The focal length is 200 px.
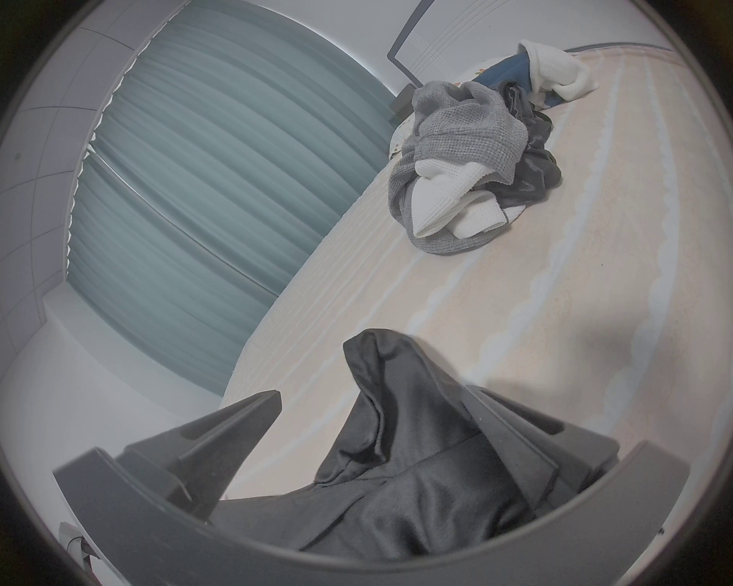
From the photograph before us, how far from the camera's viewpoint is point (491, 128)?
0.11 metres

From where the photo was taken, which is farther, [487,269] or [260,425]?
[487,269]

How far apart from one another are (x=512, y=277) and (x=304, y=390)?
29.4cm

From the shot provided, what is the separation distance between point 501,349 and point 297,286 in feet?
2.65

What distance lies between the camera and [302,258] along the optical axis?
1433mm

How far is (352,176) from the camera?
125.2 cm

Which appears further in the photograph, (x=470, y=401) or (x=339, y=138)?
(x=339, y=138)

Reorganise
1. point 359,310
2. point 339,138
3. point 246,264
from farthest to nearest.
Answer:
1. point 246,264
2. point 339,138
3. point 359,310

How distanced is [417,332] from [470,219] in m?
0.12

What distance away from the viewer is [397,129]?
0.81 m

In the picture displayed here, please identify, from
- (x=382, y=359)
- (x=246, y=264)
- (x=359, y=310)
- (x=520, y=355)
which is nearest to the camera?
(x=520, y=355)

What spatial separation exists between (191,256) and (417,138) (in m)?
1.74

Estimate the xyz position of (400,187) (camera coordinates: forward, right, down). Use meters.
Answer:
(0.257, 0.049, -0.150)

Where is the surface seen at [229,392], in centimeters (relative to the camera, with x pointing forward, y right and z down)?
(83.2, -70.5, 51.0)

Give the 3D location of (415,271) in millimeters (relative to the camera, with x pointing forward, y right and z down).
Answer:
(234, 60, -26)

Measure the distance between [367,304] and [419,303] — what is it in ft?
0.31

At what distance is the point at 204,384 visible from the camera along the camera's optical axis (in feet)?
5.76

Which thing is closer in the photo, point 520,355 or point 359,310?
point 520,355

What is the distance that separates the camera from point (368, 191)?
857 mm

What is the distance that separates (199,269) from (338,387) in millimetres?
1683

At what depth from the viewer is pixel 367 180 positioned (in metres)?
1.29

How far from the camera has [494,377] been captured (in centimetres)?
10.5

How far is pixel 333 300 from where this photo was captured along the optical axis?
0.39 meters
